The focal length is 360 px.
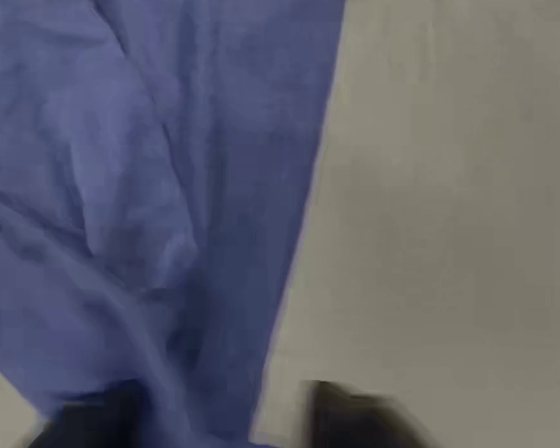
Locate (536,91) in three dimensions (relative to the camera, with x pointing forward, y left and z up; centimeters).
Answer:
(24.2, -21.4, 10.6)

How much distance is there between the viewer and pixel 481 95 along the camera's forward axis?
0.221m

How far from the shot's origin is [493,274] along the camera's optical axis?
178 millimetres

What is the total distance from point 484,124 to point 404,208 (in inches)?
3.65

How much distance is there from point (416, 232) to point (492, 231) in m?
0.046

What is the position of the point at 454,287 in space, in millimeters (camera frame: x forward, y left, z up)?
(178, -92, -32)

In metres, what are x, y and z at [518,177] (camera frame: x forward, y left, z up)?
(0.198, -0.150, 0.029)

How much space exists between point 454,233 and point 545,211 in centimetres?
7.9

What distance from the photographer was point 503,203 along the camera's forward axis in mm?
188

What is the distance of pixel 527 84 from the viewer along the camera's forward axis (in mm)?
243

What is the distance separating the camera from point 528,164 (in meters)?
0.205

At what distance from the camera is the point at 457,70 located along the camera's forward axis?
0.741ft

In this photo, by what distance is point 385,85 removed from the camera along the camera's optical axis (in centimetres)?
20.4

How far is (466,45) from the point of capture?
24.3 centimetres

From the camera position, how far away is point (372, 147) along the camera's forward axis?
18.5 cm
